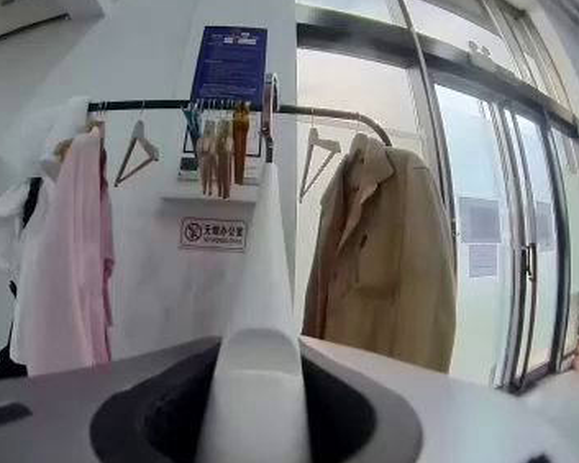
- distance camera to pixel x=179, y=97 (cm): 86.7
- range pixel x=179, y=97 to pixel x=151, y=43 (cm): 39.7
- farther one between pixel x=269, y=15 and pixel x=74, y=148: pixel x=269, y=15
- pixel x=151, y=43 depth estimate (cm): 87.7
- viewer distance to pixel x=310, y=329 (cm): 79.3
- depth reading for pixel x=120, y=48 (cm): 85.2
